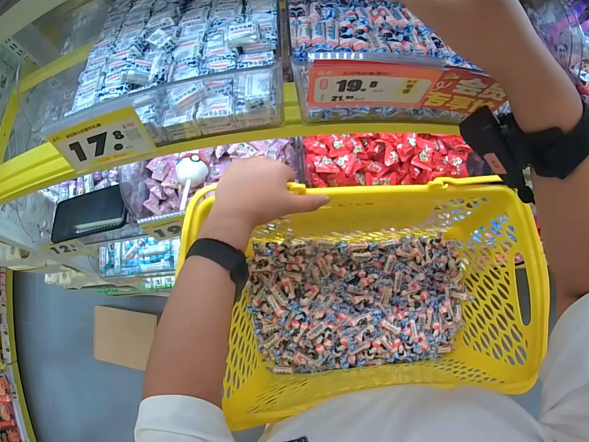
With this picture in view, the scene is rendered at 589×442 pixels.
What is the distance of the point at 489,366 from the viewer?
1.378ft

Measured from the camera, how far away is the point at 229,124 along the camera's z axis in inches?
11.83

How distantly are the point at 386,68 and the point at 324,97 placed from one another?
5.9 cm

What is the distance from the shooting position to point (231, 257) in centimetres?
33.8

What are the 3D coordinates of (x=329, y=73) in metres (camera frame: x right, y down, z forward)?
(0.023, -0.110, 0.223)

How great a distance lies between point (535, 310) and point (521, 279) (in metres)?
0.056

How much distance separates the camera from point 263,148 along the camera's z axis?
1.542ft

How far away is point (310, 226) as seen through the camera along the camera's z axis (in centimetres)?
49.2

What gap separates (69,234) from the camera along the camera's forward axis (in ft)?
1.846

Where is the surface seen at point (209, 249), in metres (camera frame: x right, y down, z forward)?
(-0.089, 0.028, 0.337)

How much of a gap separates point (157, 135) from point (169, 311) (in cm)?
17.1

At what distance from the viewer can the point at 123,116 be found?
23.5 centimetres

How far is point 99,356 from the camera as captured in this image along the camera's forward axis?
129.7 cm

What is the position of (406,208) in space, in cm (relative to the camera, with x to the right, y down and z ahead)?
(15.6, -2.1, 44.4)

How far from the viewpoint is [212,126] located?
0.978 feet
